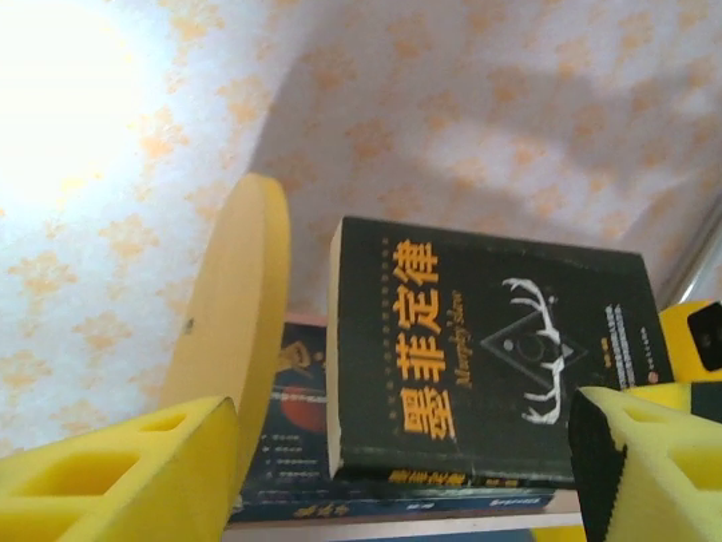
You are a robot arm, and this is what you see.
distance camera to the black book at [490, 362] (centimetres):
29.2
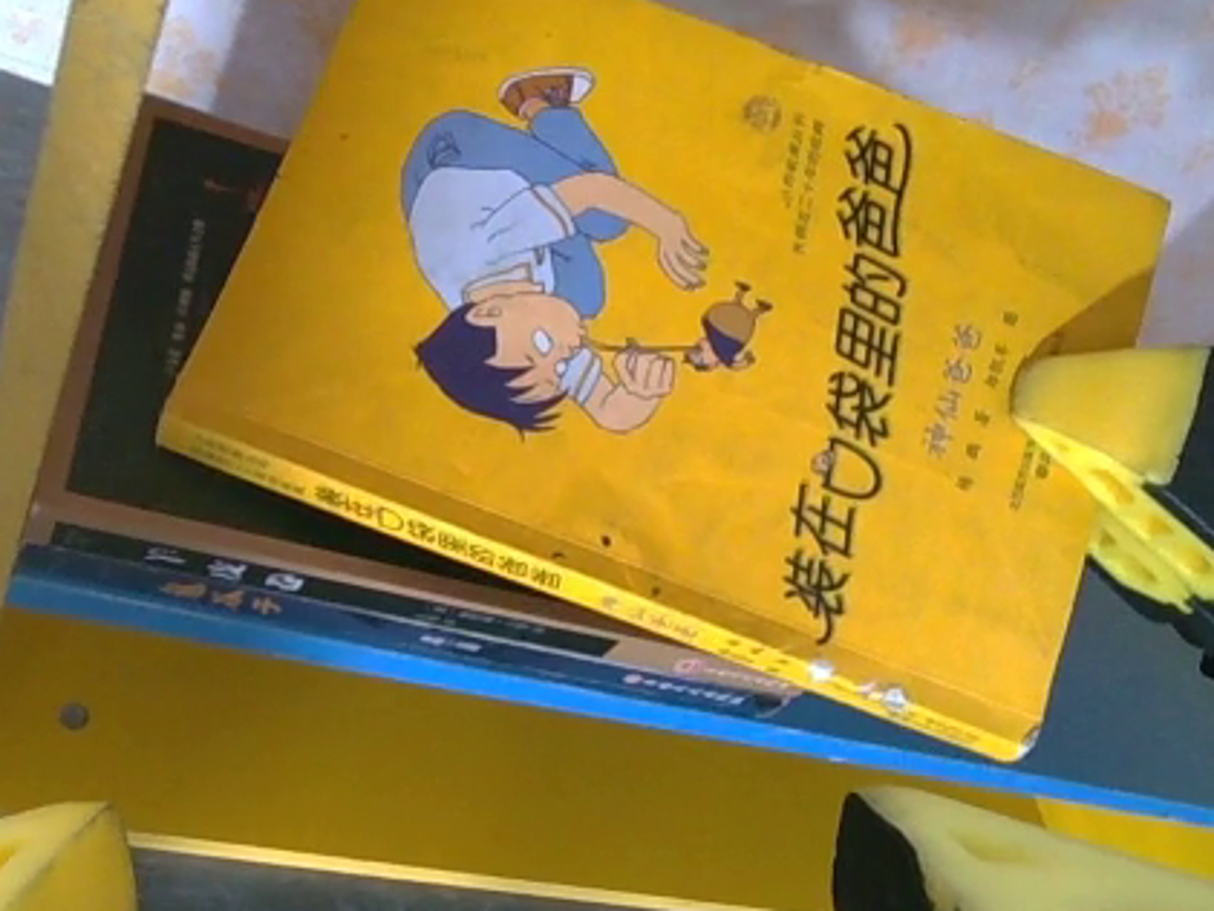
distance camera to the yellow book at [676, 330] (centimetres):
26.4
